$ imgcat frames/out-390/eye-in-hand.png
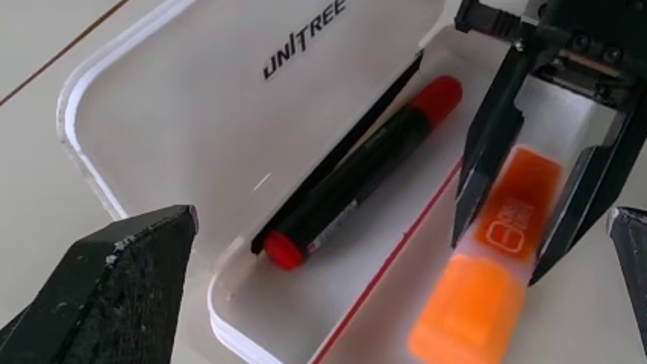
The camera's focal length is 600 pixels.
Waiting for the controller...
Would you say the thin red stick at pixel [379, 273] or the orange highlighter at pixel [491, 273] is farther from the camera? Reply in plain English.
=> Of the thin red stick at pixel [379, 273] and the orange highlighter at pixel [491, 273], the camera is farther from the thin red stick.
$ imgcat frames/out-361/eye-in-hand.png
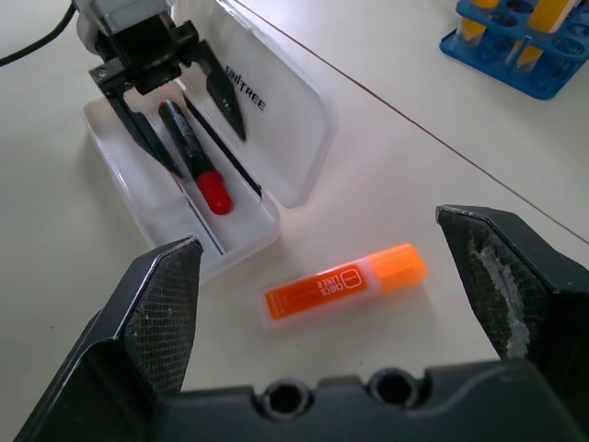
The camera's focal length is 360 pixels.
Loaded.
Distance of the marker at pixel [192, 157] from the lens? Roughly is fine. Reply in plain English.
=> The z-distance from the camera to the marker at pixel [192, 157] is 27cm.
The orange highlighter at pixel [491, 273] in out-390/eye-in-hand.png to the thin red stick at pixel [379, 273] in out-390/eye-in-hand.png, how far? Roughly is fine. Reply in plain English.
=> The real-world distance between the orange highlighter at pixel [491, 273] in out-390/eye-in-hand.png and the thin red stick at pixel [379, 273] in out-390/eye-in-hand.png is approximately 6cm.
